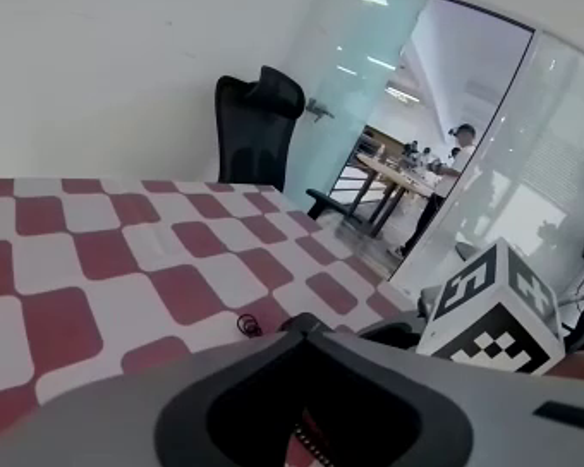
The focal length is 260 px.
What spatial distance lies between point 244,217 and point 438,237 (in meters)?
1.832

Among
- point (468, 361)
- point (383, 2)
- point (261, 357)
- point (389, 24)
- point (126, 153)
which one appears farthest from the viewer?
point (389, 24)

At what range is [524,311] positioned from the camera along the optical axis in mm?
106

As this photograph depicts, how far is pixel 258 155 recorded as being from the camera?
3.774ft

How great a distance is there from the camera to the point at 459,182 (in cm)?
168.3

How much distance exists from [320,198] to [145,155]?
82.4cm

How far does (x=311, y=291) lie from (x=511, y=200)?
193.9cm

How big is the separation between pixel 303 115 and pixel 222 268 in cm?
129.0

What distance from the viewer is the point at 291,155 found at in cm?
155.7

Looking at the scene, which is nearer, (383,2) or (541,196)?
(383,2)

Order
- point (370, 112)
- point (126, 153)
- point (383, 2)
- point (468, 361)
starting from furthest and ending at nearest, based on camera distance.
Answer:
point (370, 112) → point (383, 2) → point (126, 153) → point (468, 361)

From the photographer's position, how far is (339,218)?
3.053 meters

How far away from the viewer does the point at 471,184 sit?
164.2cm

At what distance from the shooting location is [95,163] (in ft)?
2.622

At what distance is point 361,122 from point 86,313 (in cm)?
211.6

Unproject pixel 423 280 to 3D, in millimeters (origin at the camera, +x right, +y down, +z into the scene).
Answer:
(1076, 407, 1997)

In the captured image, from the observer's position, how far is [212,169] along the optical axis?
1.223 meters

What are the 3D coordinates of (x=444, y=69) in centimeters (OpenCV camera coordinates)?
(145.7, -154.5, 195.7)

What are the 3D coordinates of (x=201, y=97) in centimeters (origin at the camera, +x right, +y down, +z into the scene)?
(-37.7, -55.5, 94.8)

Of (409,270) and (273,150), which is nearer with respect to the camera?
(273,150)

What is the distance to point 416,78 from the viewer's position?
231.4cm

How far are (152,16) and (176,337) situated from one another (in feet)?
3.088
